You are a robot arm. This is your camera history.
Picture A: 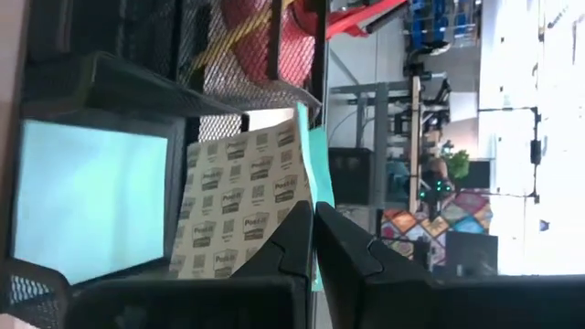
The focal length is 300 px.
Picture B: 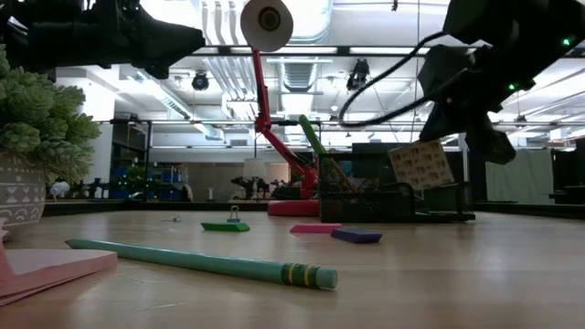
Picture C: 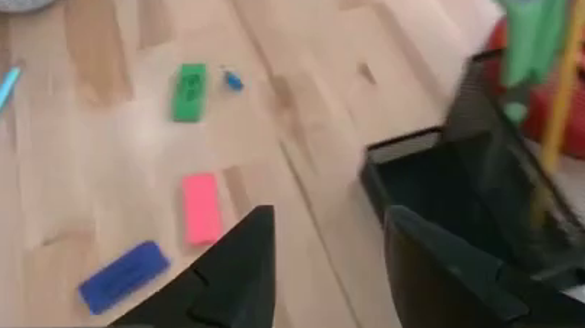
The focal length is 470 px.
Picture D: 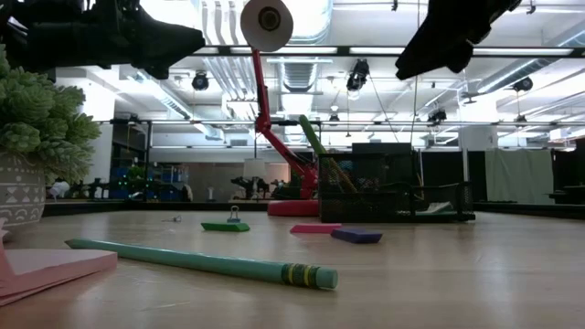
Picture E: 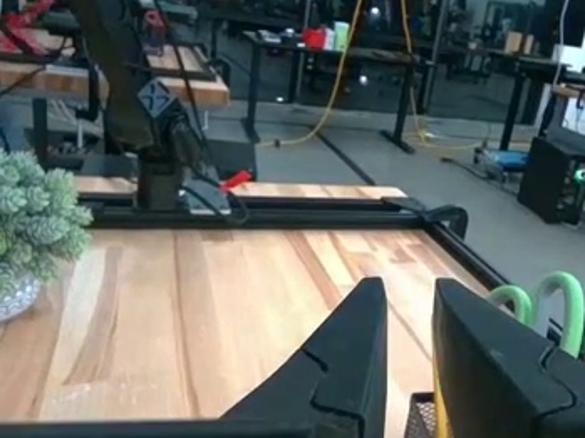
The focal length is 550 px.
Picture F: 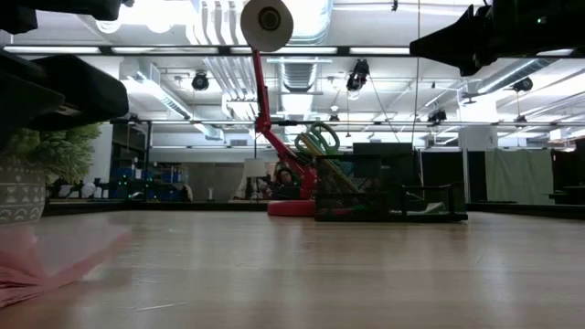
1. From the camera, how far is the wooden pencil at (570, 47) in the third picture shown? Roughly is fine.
The z-distance from the camera to the wooden pencil at (570, 47) in the third picture shown is 0.2 m.
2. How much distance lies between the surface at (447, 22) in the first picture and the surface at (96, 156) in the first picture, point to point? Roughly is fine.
Straight-line distance, the surface at (447, 22) in the first picture to the surface at (96, 156) in the first picture: 6.6 m.
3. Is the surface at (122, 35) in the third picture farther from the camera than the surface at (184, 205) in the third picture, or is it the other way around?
Between the surface at (122, 35) in the third picture and the surface at (184, 205) in the third picture, the more distant from the lens is the surface at (122, 35) in the third picture.
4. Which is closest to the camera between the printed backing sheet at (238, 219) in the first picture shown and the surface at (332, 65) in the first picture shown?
From the camera's viewpoint, the closer of the printed backing sheet at (238, 219) in the first picture shown and the surface at (332, 65) in the first picture shown is the printed backing sheet at (238, 219) in the first picture shown.
